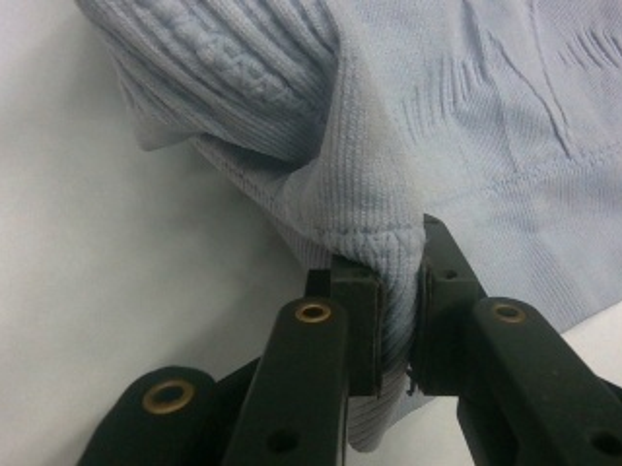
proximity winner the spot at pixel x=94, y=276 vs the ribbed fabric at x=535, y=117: spot at pixel x=94, y=276
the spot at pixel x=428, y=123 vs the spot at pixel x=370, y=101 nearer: spot at pixel x=370, y=101
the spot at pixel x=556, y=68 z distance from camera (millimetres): 172
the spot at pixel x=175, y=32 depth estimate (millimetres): 84
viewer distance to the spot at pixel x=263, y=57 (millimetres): 86
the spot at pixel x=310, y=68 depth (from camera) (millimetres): 89
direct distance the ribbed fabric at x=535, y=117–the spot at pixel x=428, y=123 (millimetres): 44
